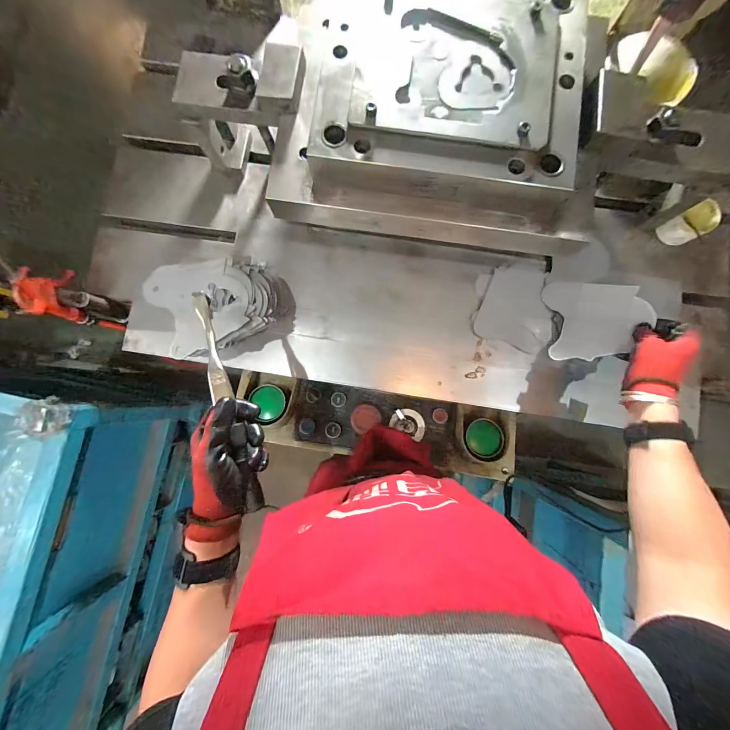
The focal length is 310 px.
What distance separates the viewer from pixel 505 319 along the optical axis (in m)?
0.54

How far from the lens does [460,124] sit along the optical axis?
372 millimetres

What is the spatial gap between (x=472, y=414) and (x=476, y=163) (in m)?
0.42

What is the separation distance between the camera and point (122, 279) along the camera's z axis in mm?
549

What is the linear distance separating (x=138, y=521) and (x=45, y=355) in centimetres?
101.2

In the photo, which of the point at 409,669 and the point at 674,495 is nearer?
the point at 409,669

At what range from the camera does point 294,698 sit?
164 mm

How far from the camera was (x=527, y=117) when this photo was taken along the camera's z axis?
367 mm

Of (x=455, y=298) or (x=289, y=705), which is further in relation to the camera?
(x=455, y=298)

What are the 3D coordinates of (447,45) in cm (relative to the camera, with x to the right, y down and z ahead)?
(10.0, -38.9, 38.0)

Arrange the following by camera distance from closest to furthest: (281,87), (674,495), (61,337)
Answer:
1. (674,495)
2. (281,87)
3. (61,337)

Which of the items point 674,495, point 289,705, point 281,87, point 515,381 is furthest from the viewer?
point 515,381

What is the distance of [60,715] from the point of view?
638 mm

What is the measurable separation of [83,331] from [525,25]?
1781 mm

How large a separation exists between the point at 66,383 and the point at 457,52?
115.2 centimetres

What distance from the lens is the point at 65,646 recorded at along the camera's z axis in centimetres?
64.4

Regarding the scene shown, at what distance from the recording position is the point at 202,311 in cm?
37.2

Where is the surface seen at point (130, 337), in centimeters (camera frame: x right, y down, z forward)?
(-41.6, -4.9, 55.1)

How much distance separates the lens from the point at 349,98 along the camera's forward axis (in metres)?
0.37

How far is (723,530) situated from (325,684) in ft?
1.31

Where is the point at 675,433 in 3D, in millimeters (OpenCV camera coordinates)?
(362, 80, 364)

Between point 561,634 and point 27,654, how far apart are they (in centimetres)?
89.5

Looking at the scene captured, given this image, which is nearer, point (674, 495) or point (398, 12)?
point (674, 495)
